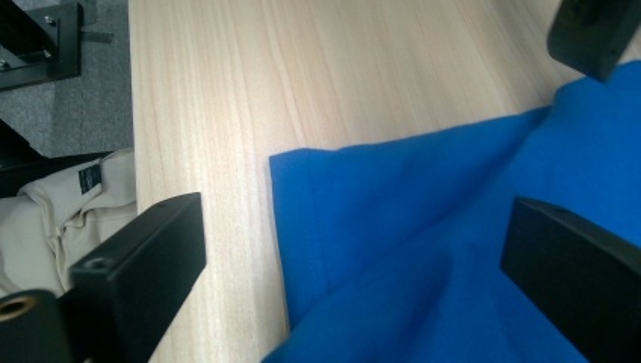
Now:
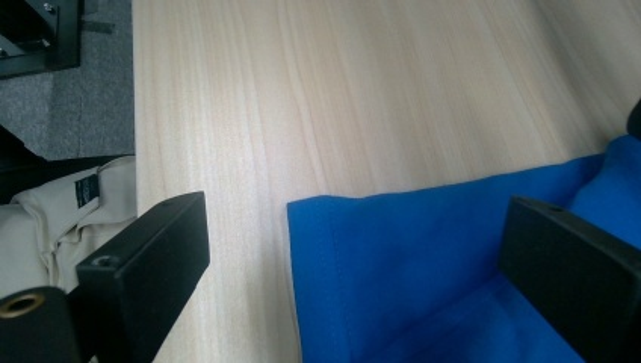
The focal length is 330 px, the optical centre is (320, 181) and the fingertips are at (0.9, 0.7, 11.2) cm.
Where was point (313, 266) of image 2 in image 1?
[293, 209]
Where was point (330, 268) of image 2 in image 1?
[308, 210]
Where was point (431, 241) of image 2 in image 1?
[400, 184]
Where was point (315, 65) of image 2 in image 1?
[294, 39]
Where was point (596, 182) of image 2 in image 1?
[543, 124]
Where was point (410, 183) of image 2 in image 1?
[381, 136]
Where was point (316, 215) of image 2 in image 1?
[295, 166]
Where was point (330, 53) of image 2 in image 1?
[308, 28]
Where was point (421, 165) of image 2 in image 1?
[390, 120]
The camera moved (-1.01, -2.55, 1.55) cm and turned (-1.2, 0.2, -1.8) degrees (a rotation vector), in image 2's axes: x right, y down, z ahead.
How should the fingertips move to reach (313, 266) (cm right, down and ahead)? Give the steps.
Same point in image 1: (293, 209)
Lens distortion: small
Without the rotation = (293, 209) rotated by (1.2, -0.2, 1.8) degrees = (291, 201)
Parallax in y = 201 - 266 = -65 px
Pixels from centre = 201 - 181 = 20 px
Depth = (focal length * move down - pixels from centre * move ahead) / parallax = (330 * (-2.55) - 20 * 1.55) / (-65) = (-841.5 - 31) / (-65) = -872.5 / (-65) = 13.4 cm
Right of the camera = (x - centre x) * depth / focal length = (313 - 320) * 13.4 / 330 = -0.3 cm
Down from the camera = (y - centre y) * depth / focal length = (266 - 181) * 13.4 / 330 = 3.5 cm
From the fingertips = (right, down, depth) - fingertips = (-0.3, 3.5, 13.4) - (0.9, 0.7, 11.2) = (-1.2, 2.8, 2.2) cm
Between the fingers? no
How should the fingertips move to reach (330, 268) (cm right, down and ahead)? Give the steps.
Same point in image 1: (308, 210)
Lens distortion: small
Without the rotation = (308, 210) rotated by (1.2, -0.2, 1.8) degrees = (306, 203)
Parallax in y = 203 - 268 = -65 px
Pixels from centre = 203 - 181 = 22 px
Depth = (focal length * move down - pixels from centre * move ahead) / parallax = (330 * (-2.55) - 22 * 1.55) / (-65) = (-841.5 - 34.1) / (-65) = -875.6 / (-65) = 13.5 cm
Right of the camera = (x - centre x) * depth / focal length = (330 - 320) * 13.5 / 330 = 0.4 cm
Down from the camera = (y - centre y) * depth / focal length = (268 - 181) * 13.5 / 330 = 3.6 cm
From the fingertips = (right, down, depth) - fingertips = (0.4, 3.6, 13.5) - (0.9, 0.7, 11.2) = (-0.5, 2.9, 2.3) cm
Between the fingers? no
